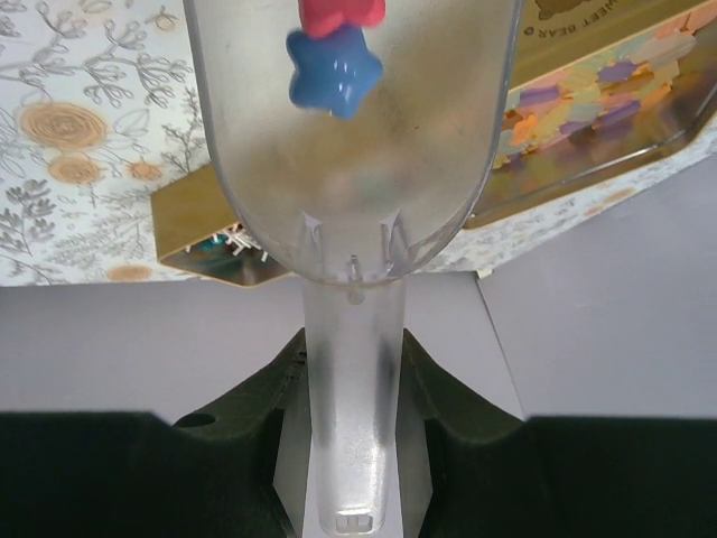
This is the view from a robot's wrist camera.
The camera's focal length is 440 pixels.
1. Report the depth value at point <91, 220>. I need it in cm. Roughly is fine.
32 cm.
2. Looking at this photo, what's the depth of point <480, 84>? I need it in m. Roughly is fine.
Approximately 0.08 m.
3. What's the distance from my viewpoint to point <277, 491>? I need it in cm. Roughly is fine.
It's roughly 10 cm from the lens.
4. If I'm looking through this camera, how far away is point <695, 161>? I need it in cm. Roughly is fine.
52 cm from the camera.
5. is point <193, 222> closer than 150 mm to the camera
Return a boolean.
false
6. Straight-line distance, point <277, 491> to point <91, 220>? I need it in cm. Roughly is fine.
My estimate is 30 cm.
